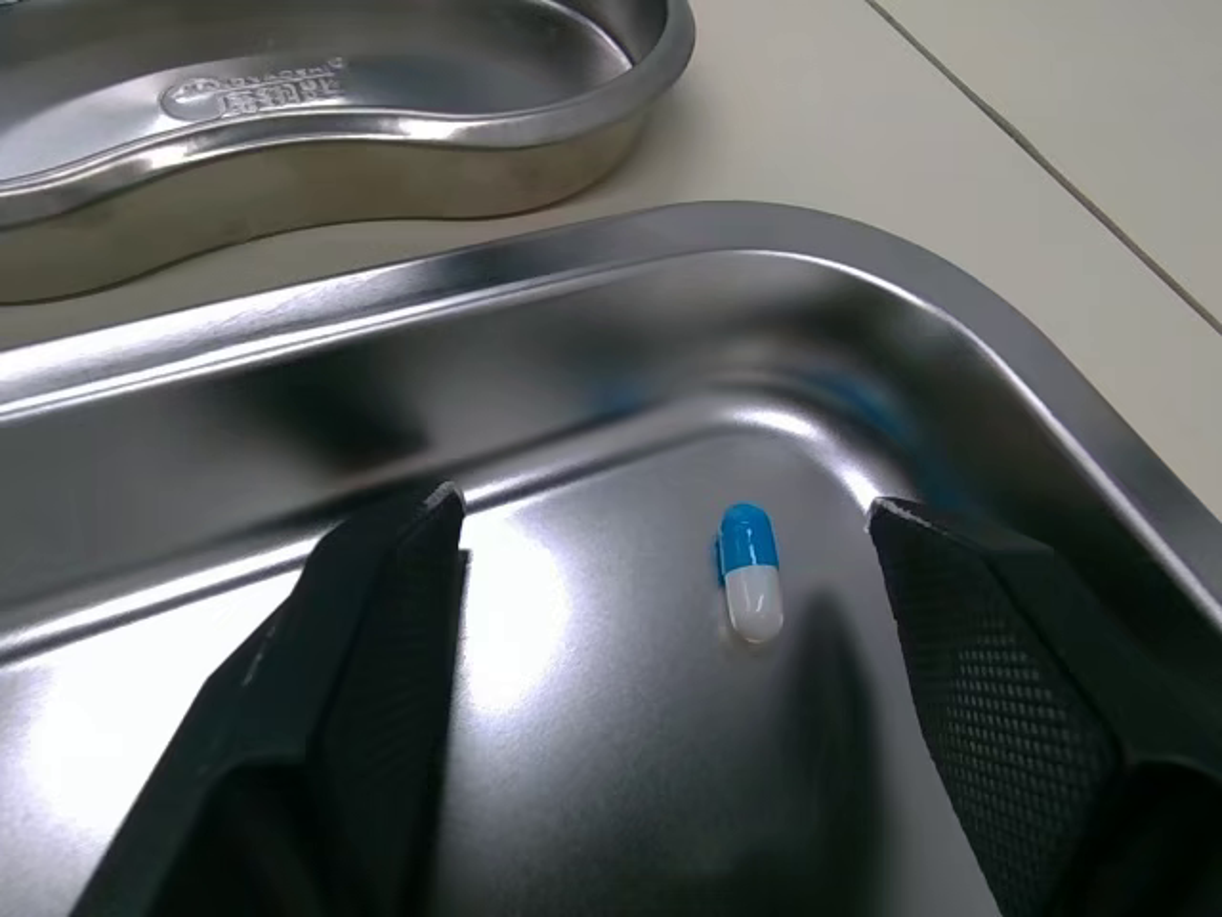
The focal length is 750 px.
The blue-white capsule — real length? Roughly is fine. -> 2 cm
Checking: how far is the blue-white capsule from my camera right now? Roughly is fine. -> 11 cm
